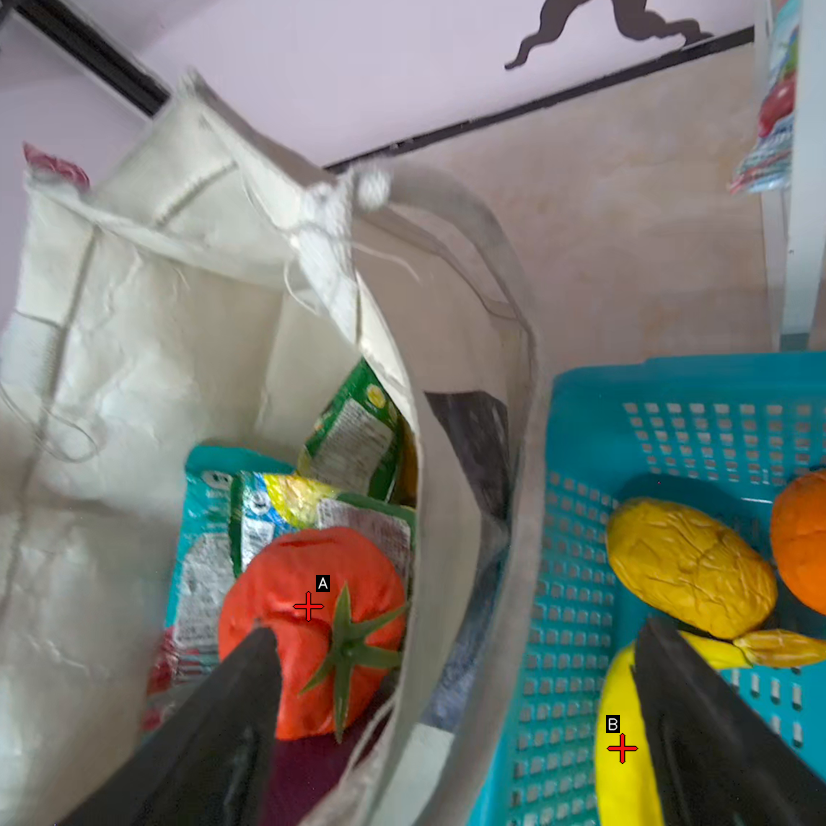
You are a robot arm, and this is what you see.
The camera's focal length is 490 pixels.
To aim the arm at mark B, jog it 7.9 cm right and 16.0 cm down.
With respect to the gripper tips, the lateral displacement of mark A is 5.8 cm left.
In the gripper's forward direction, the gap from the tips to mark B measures 6.5 cm.
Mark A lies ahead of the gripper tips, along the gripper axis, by 7.6 cm.
